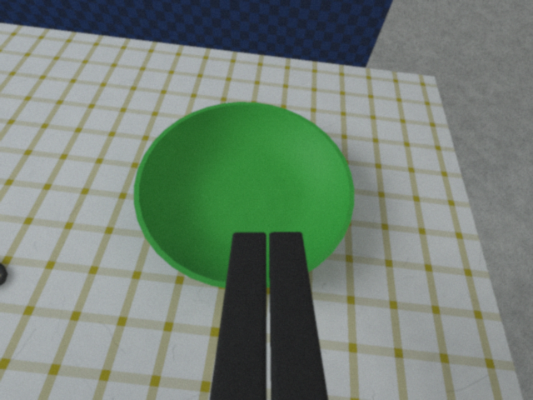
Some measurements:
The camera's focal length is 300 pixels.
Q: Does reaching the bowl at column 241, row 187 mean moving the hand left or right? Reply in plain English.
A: Left, I think.
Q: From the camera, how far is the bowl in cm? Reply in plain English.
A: Estimated at 20.1 centimetres.
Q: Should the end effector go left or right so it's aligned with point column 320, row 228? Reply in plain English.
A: That's right.
